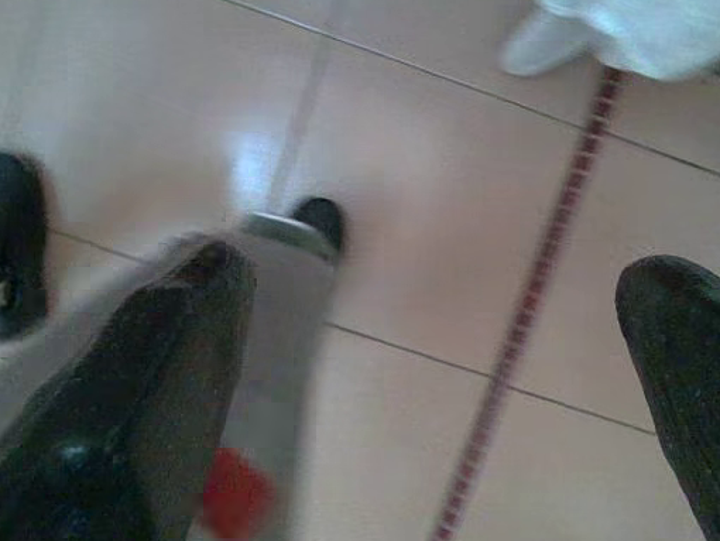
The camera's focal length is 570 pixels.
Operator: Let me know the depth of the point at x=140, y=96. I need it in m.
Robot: 0.599 m
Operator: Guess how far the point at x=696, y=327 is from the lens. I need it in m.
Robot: 0.075 m
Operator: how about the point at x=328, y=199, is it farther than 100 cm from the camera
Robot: nope
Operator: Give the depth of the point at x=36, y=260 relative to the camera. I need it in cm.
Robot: 62.3 cm
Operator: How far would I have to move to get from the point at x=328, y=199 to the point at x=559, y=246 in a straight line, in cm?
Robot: 25.5 cm
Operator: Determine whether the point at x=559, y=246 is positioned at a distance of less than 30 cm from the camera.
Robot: nope
